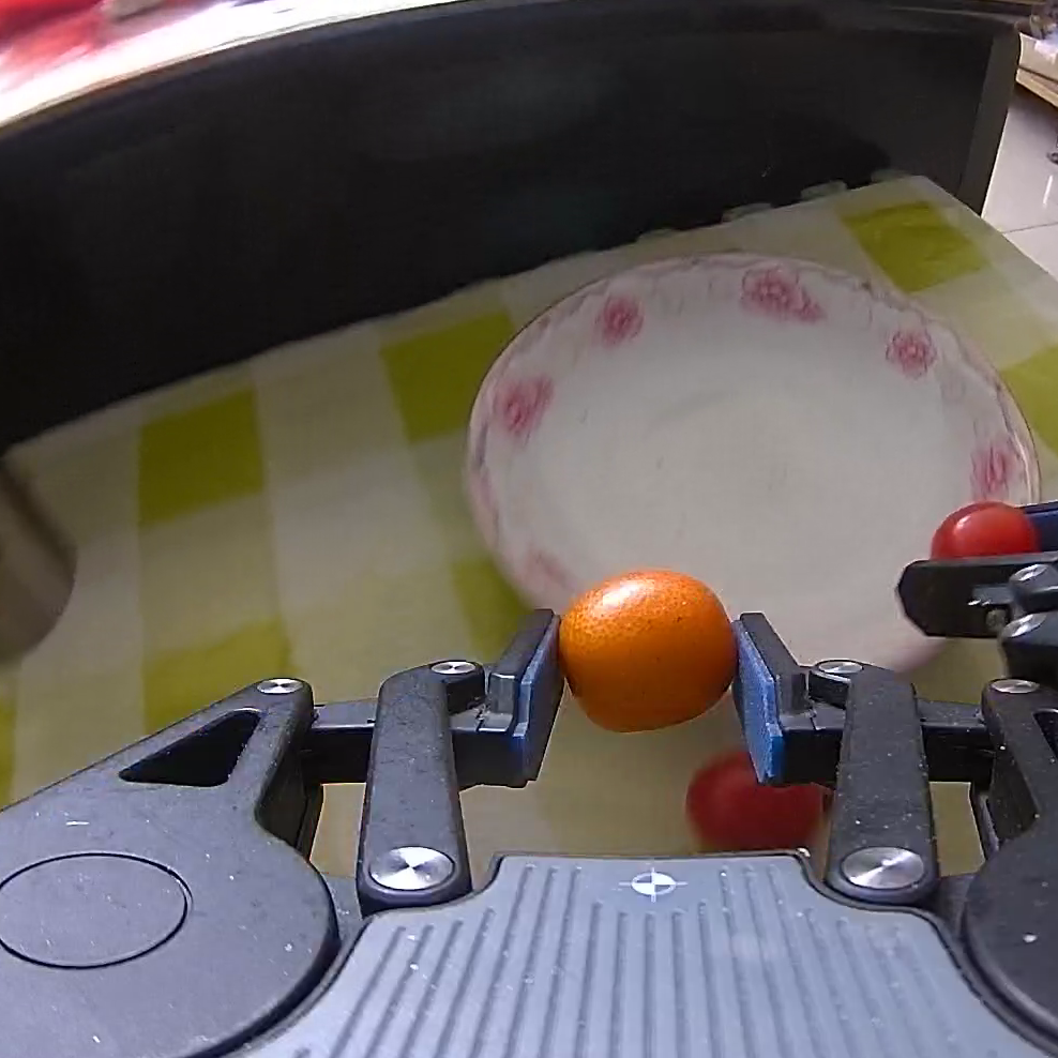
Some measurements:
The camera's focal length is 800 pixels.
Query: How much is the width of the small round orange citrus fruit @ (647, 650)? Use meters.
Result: 0.030 meters
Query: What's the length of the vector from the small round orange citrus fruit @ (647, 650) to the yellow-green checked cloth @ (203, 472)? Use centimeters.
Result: 21.9 centimeters
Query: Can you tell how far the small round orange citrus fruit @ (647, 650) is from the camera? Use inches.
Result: 5.1 inches
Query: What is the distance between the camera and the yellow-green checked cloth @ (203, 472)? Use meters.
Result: 0.268 meters
